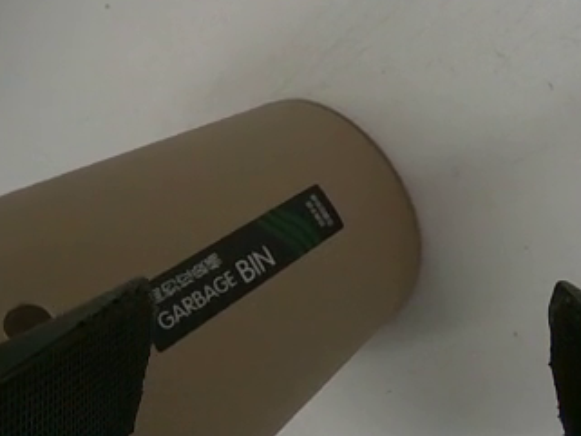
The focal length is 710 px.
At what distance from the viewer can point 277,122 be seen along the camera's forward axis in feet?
1.318

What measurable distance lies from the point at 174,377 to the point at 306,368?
8.0cm

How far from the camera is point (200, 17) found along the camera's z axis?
470mm

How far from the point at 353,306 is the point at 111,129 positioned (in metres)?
0.324

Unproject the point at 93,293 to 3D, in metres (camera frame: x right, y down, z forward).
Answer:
(-0.076, 0.029, 0.286)

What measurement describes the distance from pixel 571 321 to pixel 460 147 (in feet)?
0.826

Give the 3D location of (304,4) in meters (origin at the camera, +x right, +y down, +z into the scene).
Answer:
(0.009, -0.120, 0.401)

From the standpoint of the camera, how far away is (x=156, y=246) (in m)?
0.309

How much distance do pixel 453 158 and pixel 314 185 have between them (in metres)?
0.076

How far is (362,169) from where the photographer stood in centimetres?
39.1

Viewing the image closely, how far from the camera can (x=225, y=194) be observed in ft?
1.122

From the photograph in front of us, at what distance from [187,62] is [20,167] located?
1.145 ft

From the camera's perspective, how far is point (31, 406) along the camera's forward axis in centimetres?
10.3

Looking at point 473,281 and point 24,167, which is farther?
point 24,167

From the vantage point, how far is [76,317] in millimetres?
124

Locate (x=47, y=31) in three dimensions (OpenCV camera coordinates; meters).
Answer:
(-0.200, -0.155, 0.616)

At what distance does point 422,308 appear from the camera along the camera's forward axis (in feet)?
1.442

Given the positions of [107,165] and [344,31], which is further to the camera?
[344,31]

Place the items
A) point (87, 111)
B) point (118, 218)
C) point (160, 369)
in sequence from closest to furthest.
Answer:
point (160, 369) < point (118, 218) < point (87, 111)

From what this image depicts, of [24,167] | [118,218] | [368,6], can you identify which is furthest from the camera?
[24,167]

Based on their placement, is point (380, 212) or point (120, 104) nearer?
point (380, 212)

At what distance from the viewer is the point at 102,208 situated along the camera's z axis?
316mm

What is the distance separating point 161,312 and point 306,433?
352mm
